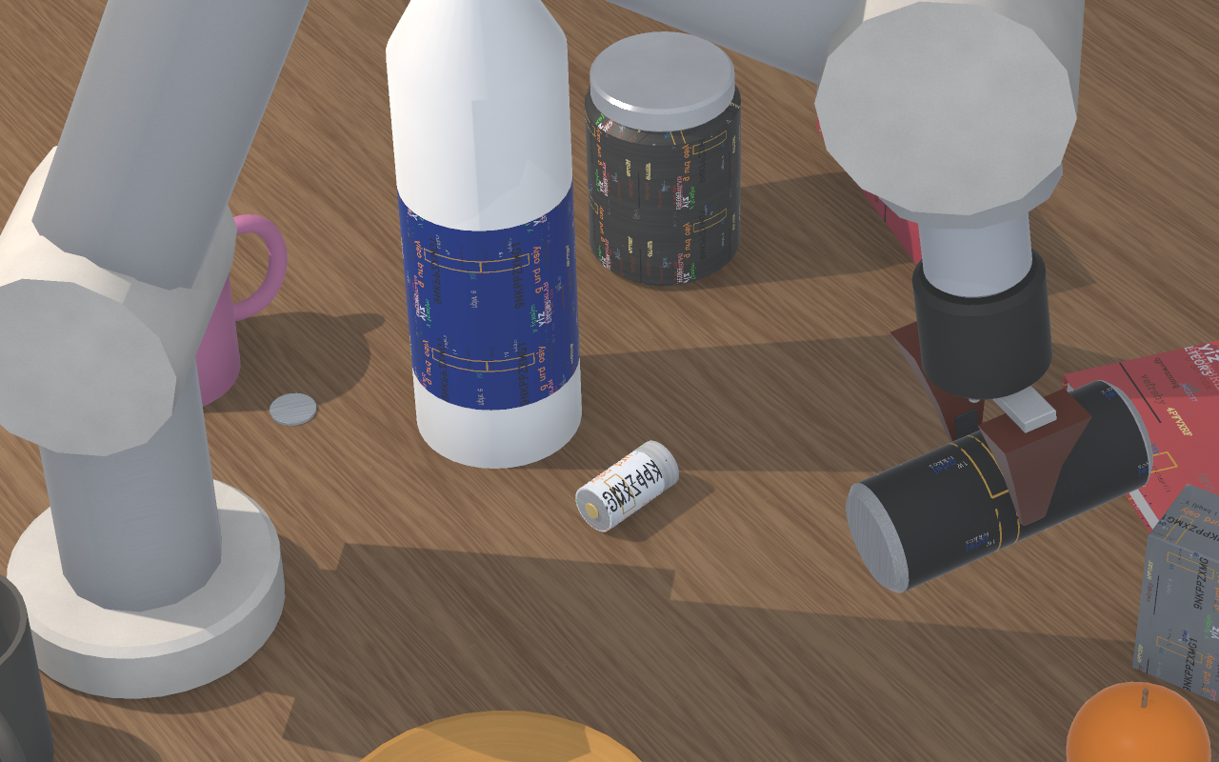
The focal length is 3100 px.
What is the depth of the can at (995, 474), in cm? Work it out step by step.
True size ~ 5.2 cm
Edge pixels: (977, 432), (1023, 538)
Size in the image = sqrt((1023 - 977)**2 + (538 - 432)**2) = 116 px
Distance = focal length * true size / size in the image = 3100 * 5.2 / 116 = 139.0 cm
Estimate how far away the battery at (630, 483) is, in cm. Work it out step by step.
True size ~ 5.6 cm
Edge pixels: (583, 517), (671, 454)
Size in the image = sqrt((671 - 583)**2 + (517 - 454)**2) = 108 px
Distance = focal length * true size / size in the image = 3100 * 5.6 / 108 = 160.7 cm
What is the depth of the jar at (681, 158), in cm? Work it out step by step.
True size ~ 8.4 cm
Edge pixels: (587, 158), (740, 158)
Size in the image = 740 - 587 = 153 px
Distance = focal length * true size / size in the image = 3100 * 8.4 / 153 = 170.2 cm
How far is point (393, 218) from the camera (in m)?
1.785
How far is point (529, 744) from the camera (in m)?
1.440
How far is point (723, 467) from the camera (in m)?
1.612
